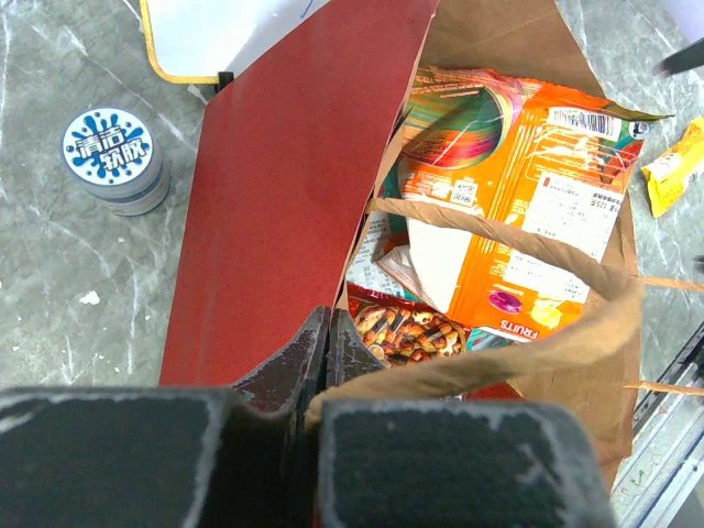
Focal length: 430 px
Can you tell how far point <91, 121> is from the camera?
30.5 cm
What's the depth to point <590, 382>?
25.0 cm
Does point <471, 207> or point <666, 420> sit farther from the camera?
point <666, 420>
